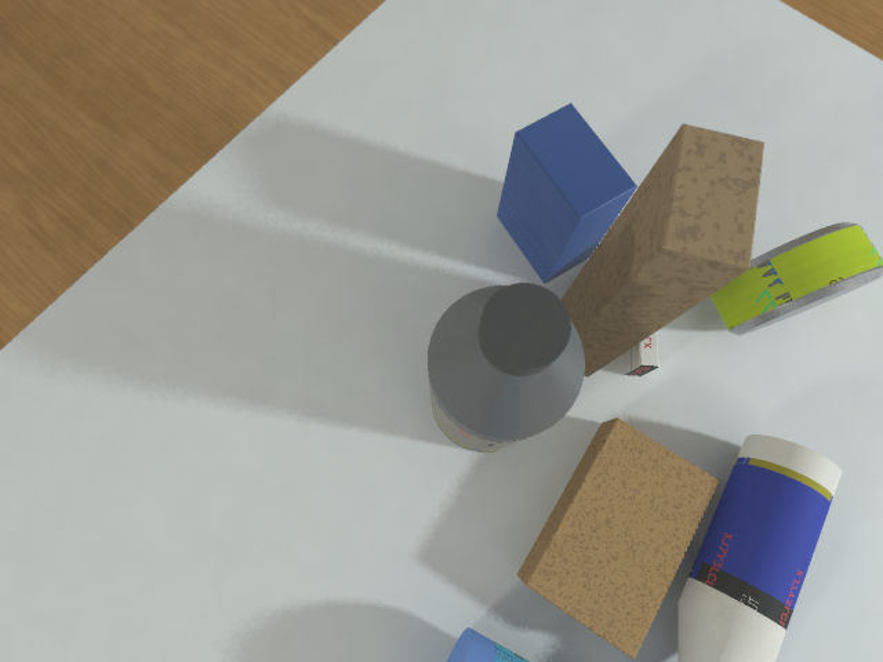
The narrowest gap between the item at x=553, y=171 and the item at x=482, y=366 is 57 mm.
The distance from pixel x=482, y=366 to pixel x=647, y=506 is 164 mm.
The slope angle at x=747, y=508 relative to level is 53°.
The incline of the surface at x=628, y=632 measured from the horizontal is 0°.
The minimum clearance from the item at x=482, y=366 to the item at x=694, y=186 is 14 mm.
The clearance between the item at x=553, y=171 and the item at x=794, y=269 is 74 mm.
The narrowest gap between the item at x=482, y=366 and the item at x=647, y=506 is 38 mm.
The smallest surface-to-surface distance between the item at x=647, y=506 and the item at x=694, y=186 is 30 mm.
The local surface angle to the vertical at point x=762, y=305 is 27°.
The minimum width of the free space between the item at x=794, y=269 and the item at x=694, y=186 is 59 mm.
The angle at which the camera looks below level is 74°.
